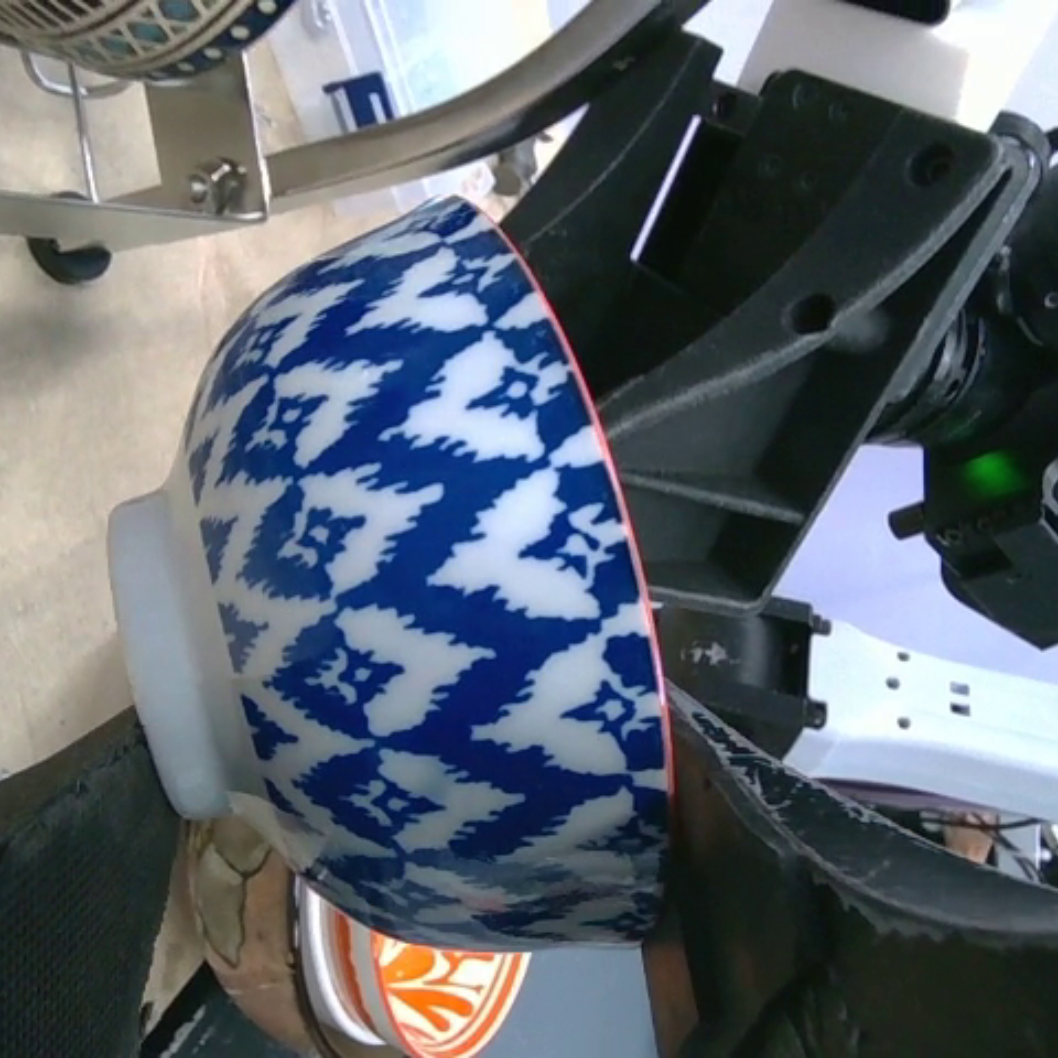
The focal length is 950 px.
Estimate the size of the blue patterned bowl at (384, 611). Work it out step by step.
Physical span ≈ 8.9 cm
Edges: (292, 274), (472, 947)
Apparent span = √((472 − 292)² + (947 − 274)²) = 697 px
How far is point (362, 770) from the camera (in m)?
0.10
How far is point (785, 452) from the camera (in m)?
0.19
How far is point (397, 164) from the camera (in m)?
0.20
